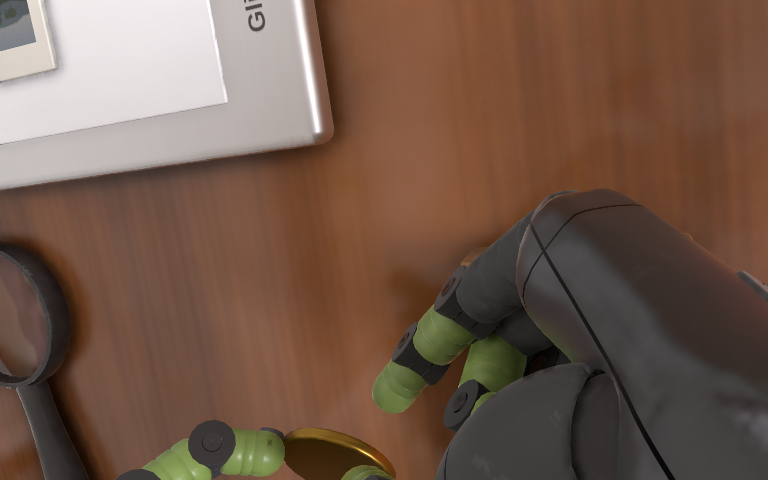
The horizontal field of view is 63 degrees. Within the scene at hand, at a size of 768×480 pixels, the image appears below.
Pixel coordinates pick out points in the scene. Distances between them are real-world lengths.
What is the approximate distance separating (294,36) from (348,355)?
5.55 inches

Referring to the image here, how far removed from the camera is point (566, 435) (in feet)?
0.305

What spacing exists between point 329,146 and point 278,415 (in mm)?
136

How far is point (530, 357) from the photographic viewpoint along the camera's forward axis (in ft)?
0.595

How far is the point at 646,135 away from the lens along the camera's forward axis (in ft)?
0.747

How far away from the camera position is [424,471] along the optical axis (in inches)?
11.40

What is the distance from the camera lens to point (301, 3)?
24.3 cm

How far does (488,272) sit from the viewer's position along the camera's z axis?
0.158 metres

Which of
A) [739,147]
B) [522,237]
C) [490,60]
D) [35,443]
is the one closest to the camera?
[522,237]

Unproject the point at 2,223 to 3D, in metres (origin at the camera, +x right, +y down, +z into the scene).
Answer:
(-0.212, -0.009, 0.350)

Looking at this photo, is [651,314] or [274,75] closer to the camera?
[651,314]

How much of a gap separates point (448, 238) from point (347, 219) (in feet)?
0.150

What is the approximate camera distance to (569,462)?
9.2 cm

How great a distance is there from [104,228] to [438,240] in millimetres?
178

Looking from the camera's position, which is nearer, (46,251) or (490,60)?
(490,60)

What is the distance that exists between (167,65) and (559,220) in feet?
0.656

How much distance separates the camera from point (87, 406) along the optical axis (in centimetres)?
35.7

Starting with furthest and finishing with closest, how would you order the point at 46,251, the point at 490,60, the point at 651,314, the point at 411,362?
the point at 46,251
the point at 490,60
the point at 411,362
the point at 651,314

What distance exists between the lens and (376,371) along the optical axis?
0.942 feet

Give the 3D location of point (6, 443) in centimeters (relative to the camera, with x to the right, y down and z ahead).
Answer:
(-23.3, 12.5, 38.9)

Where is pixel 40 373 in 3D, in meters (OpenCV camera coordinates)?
(-0.187, 0.073, 0.344)

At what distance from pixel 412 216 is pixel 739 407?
19.6 centimetres
